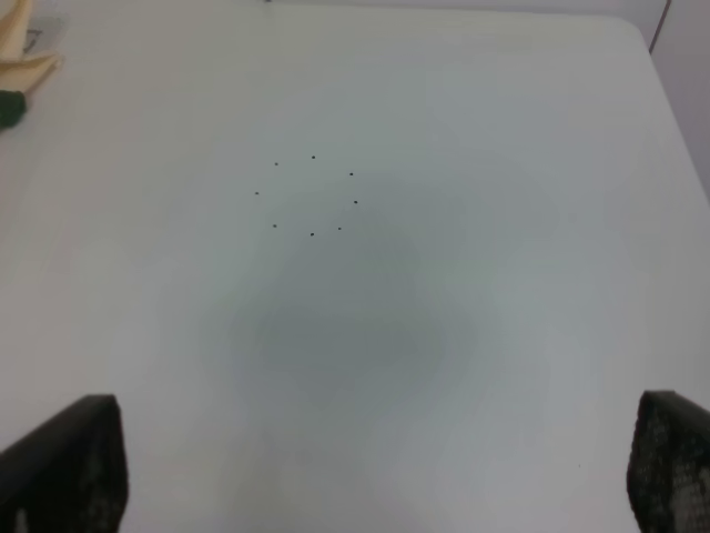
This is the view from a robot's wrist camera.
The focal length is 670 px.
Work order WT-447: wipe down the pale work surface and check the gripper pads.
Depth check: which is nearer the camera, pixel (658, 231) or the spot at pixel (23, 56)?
pixel (658, 231)
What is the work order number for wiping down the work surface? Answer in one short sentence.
The work order number is WT-447.
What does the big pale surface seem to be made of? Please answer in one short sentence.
It looks like a smooth, hard laminate or painted board.
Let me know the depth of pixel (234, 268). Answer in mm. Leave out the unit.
475
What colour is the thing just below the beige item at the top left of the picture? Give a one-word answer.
Green
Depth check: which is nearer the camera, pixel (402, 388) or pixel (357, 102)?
pixel (402, 388)
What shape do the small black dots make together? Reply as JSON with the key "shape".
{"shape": "circle"}
